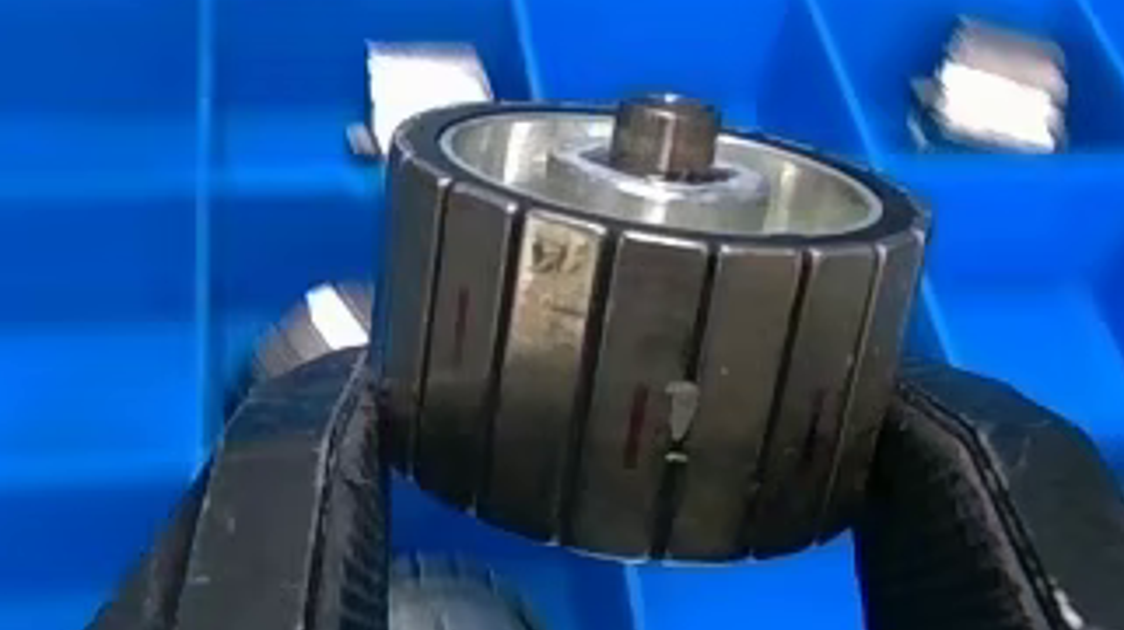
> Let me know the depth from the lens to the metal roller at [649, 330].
8.2 cm.
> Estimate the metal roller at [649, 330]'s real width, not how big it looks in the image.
3.4 cm.
